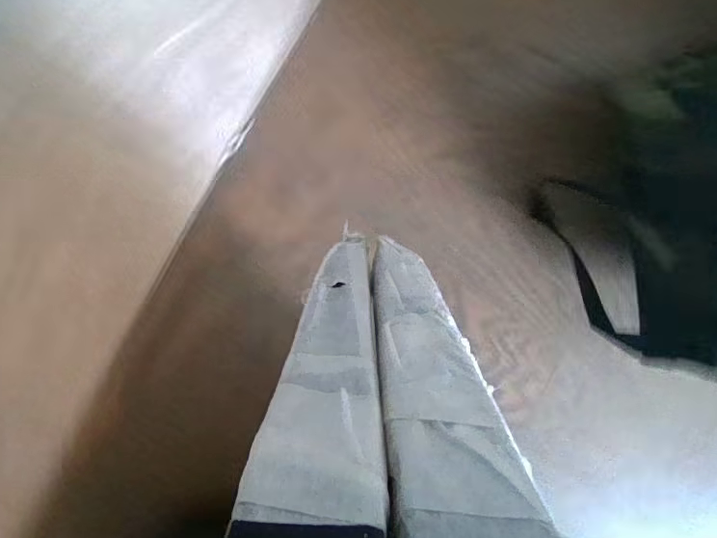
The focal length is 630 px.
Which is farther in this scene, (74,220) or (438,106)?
(438,106)

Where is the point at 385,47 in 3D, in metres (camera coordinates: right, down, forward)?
(0.024, -0.221, 0.634)

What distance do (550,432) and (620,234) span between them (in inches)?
9.35

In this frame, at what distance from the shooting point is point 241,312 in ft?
1.991

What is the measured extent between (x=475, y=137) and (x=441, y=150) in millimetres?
41

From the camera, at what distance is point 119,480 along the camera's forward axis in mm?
582

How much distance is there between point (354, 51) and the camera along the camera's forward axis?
2.050 ft

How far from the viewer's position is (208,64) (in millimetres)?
581

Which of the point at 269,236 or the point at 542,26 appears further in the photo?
the point at 542,26

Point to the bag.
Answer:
[713,224]

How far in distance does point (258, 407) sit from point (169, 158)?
0.258 meters

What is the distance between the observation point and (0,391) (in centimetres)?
54.0

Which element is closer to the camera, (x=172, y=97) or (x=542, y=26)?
(x=172, y=97)

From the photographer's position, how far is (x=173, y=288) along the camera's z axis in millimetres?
584

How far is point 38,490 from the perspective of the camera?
1.836ft

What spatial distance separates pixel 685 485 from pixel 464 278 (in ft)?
1.313

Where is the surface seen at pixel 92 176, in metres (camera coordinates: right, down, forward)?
(-0.243, -0.084, 0.553)

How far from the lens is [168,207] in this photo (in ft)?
1.894
